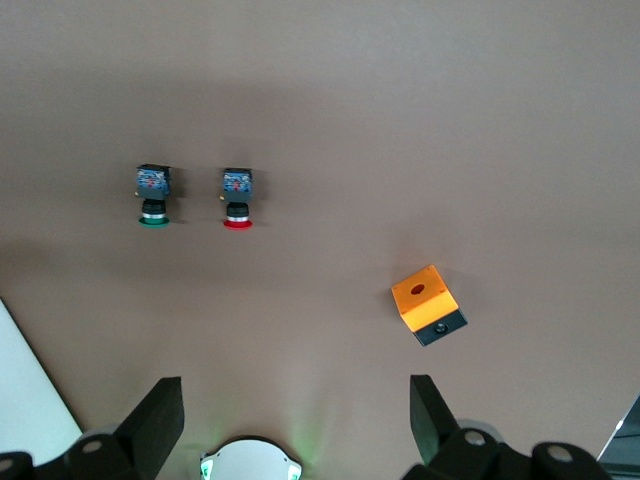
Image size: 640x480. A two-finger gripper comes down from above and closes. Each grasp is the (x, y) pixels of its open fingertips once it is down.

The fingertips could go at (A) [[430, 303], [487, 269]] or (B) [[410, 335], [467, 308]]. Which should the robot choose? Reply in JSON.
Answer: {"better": "B", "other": "finger_hits_object"}

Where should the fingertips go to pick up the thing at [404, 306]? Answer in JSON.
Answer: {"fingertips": [[401, 322], [457, 292]]}

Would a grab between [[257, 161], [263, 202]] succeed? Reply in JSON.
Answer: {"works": false, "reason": "slips"}

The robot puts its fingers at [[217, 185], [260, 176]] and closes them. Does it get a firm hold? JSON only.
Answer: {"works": true}

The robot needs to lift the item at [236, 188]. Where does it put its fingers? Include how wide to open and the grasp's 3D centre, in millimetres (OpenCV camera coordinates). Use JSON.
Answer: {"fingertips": [[218, 182], [261, 183]], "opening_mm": 55, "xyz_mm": [-108, -77, 509]}

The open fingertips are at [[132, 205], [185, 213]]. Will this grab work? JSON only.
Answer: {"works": true}

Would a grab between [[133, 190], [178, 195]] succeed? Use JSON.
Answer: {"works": true}

